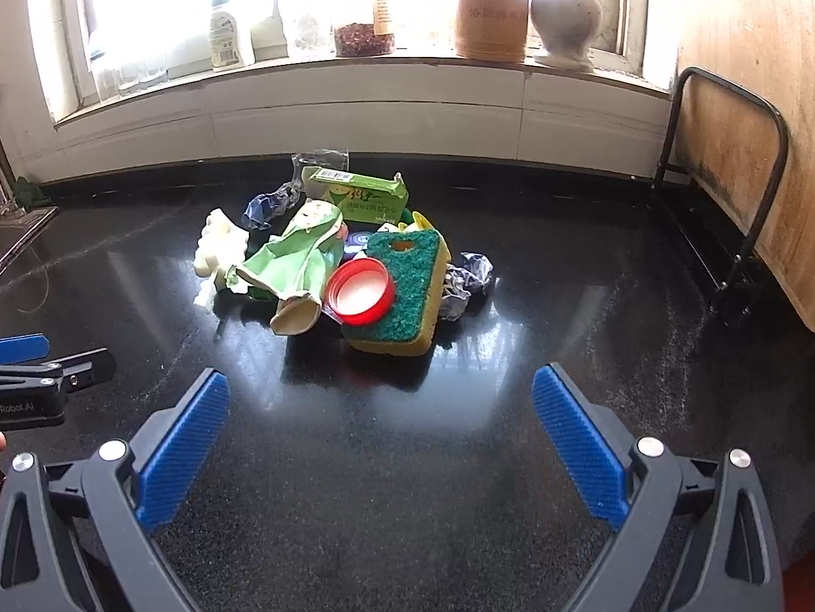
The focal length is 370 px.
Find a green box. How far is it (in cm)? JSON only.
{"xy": [361, 194], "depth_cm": 41.8}
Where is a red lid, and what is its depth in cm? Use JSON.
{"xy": [361, 289], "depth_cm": 27.7}
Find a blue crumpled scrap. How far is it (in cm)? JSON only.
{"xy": [264, 210], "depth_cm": 42.6}
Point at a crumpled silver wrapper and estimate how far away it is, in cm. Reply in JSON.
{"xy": [467, 280], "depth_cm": 31.9}
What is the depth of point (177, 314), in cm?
32.9
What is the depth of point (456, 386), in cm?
26.1
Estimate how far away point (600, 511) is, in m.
0.061
